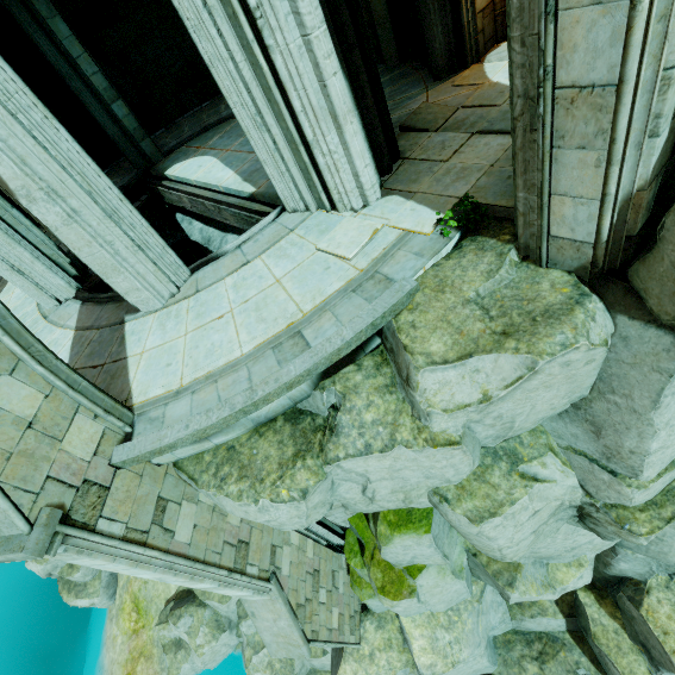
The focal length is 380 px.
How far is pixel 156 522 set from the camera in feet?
17.1

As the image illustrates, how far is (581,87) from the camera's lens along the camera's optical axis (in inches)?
113

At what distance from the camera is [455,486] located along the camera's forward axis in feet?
16.5

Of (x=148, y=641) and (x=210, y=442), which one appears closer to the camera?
(x=210, y=442)

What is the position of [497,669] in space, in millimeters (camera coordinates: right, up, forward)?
(4218, -8791, 10013)

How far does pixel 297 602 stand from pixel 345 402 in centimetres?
586

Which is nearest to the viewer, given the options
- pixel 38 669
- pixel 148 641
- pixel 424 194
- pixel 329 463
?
pixel 329 463

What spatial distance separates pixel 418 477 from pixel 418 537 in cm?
323

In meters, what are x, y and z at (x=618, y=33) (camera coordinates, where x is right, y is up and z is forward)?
(1.82, 1.97, 2.52)

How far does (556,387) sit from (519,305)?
3.16ft

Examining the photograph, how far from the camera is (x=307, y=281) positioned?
5.68m

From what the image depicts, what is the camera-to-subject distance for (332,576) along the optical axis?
10002 millimetres

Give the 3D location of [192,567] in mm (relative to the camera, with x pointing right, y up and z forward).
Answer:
(-2175, -3442, 5623)

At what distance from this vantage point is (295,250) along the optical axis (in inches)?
248

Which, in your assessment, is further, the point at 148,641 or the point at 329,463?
the point at 148,641

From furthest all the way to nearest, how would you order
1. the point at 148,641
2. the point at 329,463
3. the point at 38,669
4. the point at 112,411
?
1. the point at 38,669
2. the point at 148,641
3. the point at 112,411
4. the point at 329,463

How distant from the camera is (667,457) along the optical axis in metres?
4.32

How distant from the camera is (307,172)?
621cm

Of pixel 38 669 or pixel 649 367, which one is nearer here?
pixel 649 367

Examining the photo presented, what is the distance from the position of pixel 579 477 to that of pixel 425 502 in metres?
2.02

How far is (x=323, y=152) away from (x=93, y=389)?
4.55 metres

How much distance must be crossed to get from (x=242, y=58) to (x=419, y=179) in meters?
3.05

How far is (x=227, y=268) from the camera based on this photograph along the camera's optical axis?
6780 millimetres
